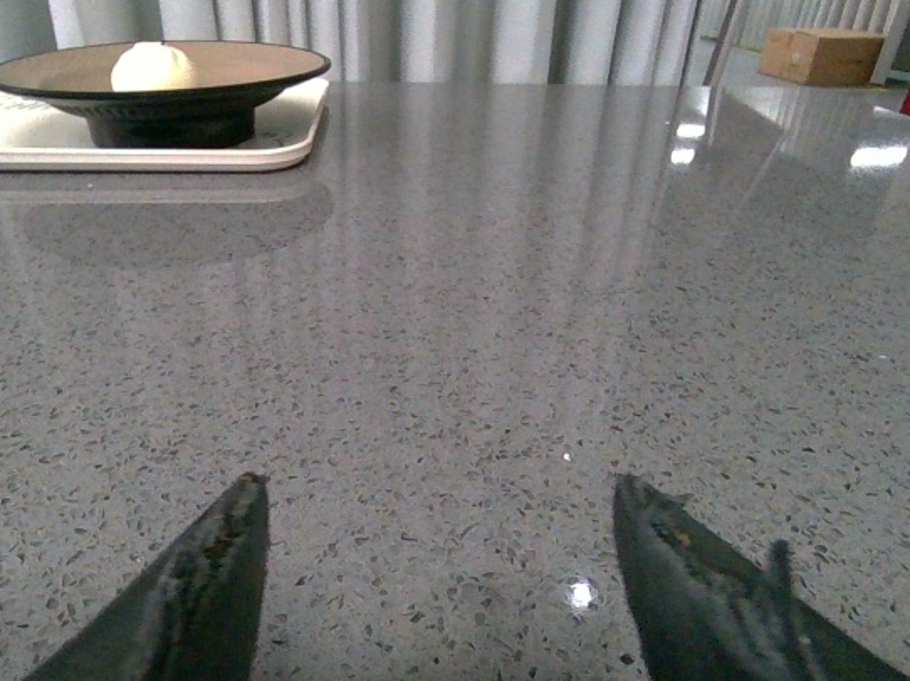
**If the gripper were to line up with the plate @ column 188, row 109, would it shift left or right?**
left

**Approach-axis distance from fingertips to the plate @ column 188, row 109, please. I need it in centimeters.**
34.3 centimeters

